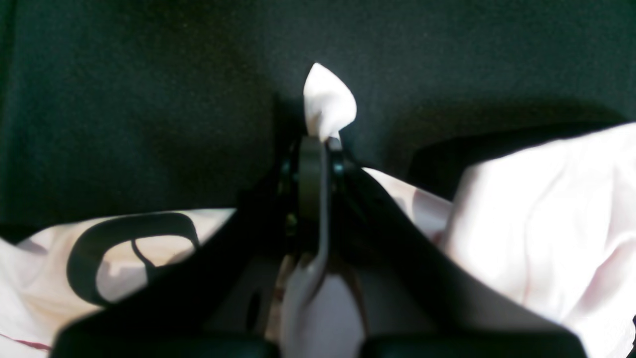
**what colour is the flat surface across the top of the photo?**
black

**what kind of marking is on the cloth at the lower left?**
thick, curved black print

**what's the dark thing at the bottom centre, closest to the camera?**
robot gripper fingers

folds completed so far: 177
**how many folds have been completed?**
177 folds

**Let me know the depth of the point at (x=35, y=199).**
12.3 cm

